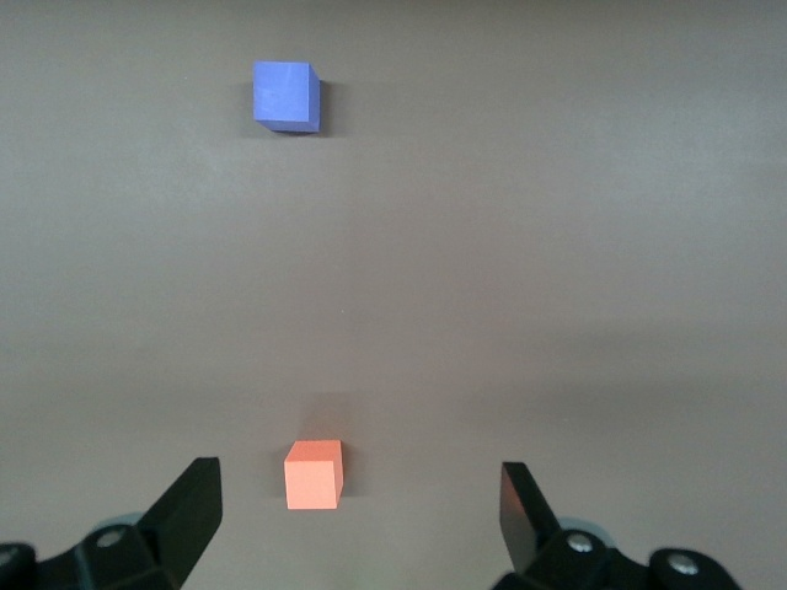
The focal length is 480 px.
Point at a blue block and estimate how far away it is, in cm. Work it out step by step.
Pixel: (285, 85)
Edges: (286, 63), (286, 130)
Span in pixels = 130 - 63 = 67 px
True span ≈ 6.9 cm
Depth = focal length · true span / span in pixels = 480 · 6.9 / 67 = 49.4 cm
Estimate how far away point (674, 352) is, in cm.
60.0
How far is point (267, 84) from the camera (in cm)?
50.5
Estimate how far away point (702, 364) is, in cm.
60.2
